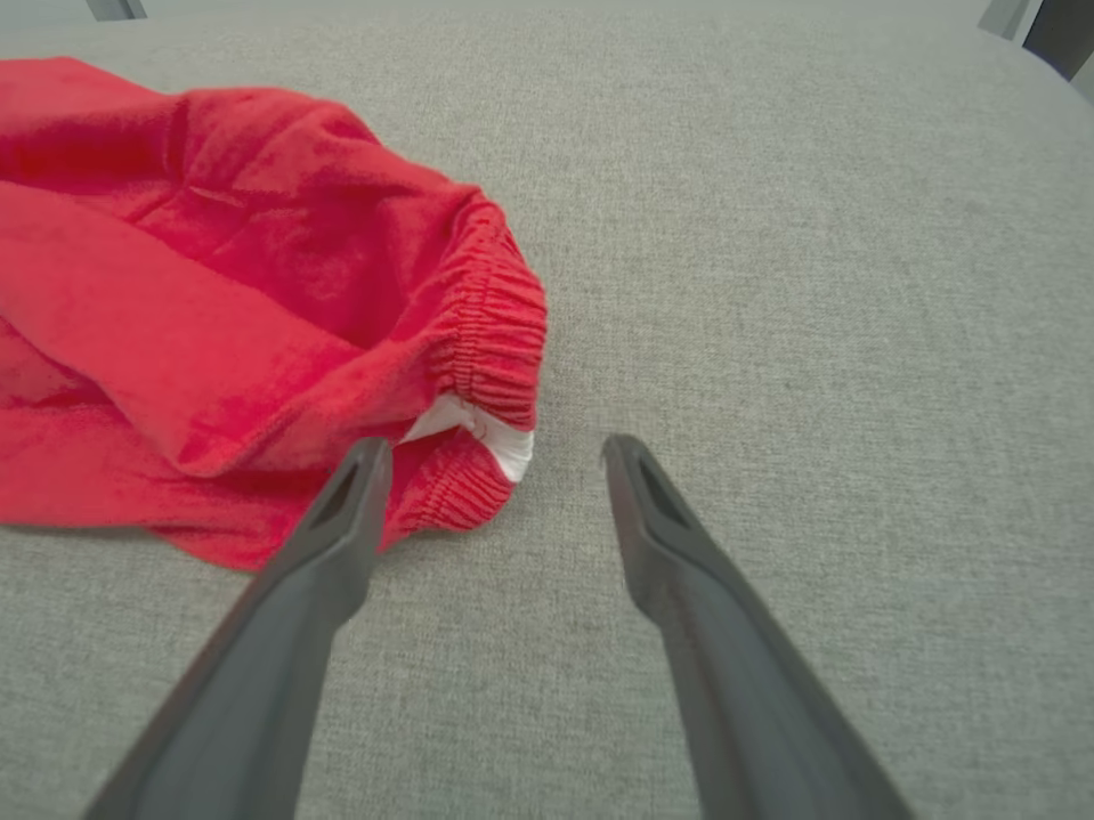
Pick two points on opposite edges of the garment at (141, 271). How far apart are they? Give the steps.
Real size: about 11.4 cm
Edges: (104, 525), (168, 95)
Apparent size = sqrt((168 - 104)^2 + (525 - 95)^2) = 435 px
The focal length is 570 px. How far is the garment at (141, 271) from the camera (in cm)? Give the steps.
Distance from the camera = focal length * real size / apparent size = 570 * 11.4 / 435 = 14.9 cm
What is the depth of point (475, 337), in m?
0.119
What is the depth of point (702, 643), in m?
0.067
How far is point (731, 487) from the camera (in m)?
0.148
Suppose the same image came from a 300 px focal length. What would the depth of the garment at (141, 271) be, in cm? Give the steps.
Distance from the camera = focal length * real size / apparent size = 300 * 11.4 / 435 = 7.9 cm
